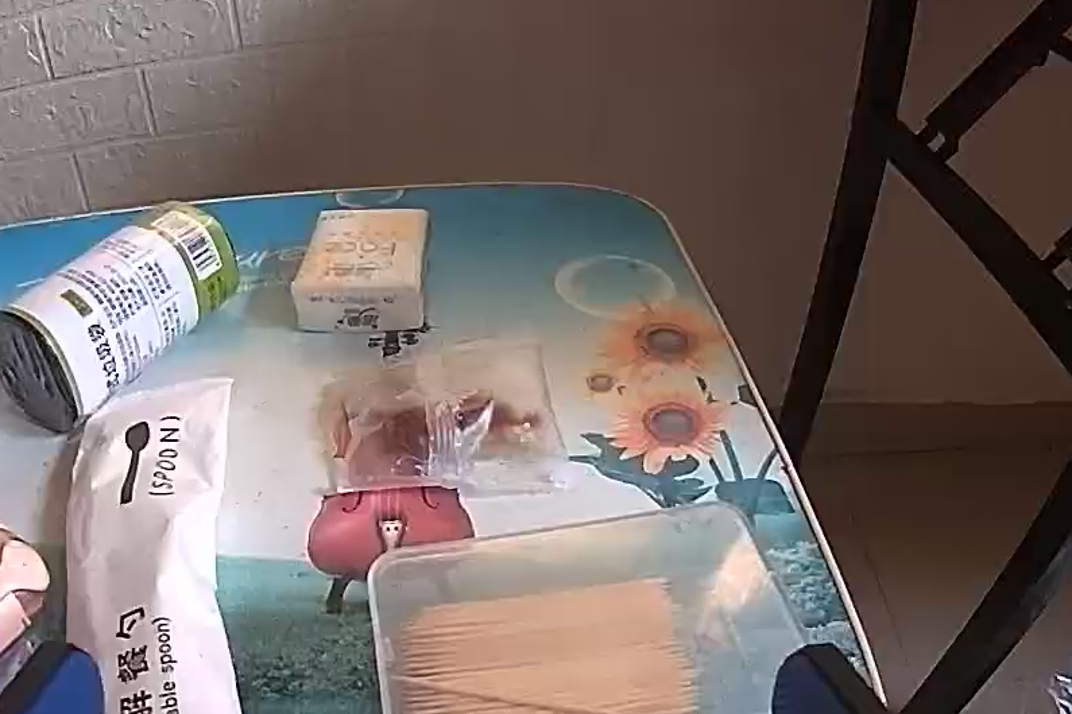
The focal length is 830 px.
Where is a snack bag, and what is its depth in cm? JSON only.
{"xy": [434, 427], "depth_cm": 24.9}
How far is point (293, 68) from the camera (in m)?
0.712
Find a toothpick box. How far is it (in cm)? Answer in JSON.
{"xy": [569, 671], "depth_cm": 18.0}
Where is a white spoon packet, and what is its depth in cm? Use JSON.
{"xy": [163, 631], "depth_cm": 18.1}
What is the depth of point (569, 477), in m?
0.246
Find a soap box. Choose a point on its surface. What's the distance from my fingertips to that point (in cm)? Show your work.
Where the fingertips would meet: at (444, 636), depth ~ 12.9 cm
Soap box: at (364, 270), depth ~ 30.5 cm
Forward = object depth - fingertip depth = 30.5 - 12.9 = 17.6 cm
Right of the fingertips ~ -2.8 cm
Down from the fingertips ~ -8.9 cm
Straight-line distance = sqrt(forward**2 + right**2 + down**2) = sqrt(17.6**2 + (-2.8)**2 + (-8.9)**2) = 19.9 cm
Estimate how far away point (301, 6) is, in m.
0.673
